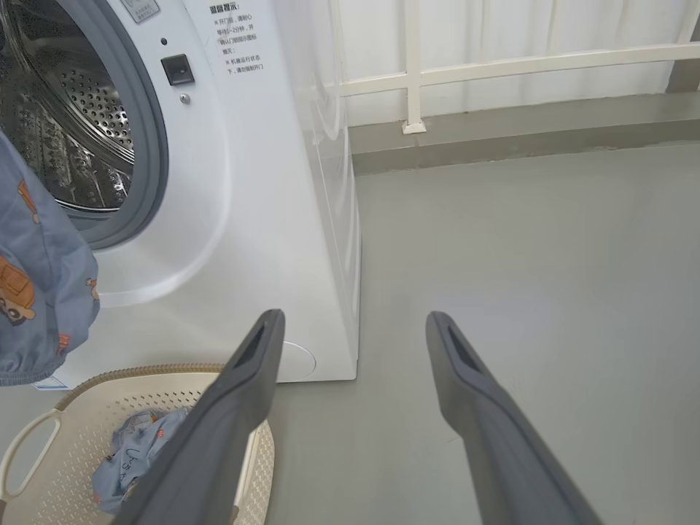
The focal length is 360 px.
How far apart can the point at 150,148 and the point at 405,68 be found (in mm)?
898

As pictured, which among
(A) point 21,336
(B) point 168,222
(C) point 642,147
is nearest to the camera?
(A) point 21,336

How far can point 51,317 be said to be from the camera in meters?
0.266

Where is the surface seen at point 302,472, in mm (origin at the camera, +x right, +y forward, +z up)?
(-59, 456, -268)

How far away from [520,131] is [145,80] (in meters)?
0.990

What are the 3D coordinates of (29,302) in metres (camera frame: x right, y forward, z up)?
(-0.233, 0.253, -0.029)

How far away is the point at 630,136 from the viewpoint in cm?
97.6

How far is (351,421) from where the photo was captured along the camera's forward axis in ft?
1.640

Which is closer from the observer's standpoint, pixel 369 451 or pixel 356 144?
pixel 369 451

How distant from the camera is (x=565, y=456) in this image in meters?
0.427

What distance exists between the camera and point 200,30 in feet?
0.828

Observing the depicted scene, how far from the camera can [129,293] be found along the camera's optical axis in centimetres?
44.1

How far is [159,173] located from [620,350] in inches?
25.25

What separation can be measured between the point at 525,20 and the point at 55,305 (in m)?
1.185

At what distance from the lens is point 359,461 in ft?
1.503

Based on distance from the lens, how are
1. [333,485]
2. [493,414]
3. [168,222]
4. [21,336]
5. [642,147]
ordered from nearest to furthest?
[493,414]
[21,336]
[168,222]
[333,485]
[642,147]

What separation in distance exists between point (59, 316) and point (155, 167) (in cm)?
15.4

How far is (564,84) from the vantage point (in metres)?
1.101

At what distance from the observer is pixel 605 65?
965mm

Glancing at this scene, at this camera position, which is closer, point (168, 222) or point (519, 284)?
point (168, 222)

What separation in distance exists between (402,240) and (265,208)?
1.623 ft

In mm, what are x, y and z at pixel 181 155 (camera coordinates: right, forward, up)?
(-156, 330, 99)

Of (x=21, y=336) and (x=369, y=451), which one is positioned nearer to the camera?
(x=21, y=336)
